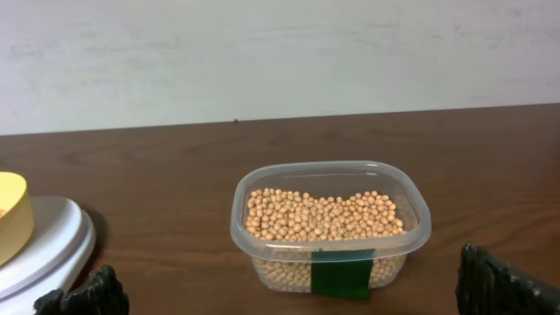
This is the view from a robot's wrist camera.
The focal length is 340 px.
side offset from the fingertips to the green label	48 millimetres to the right
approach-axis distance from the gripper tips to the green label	135 millimetres
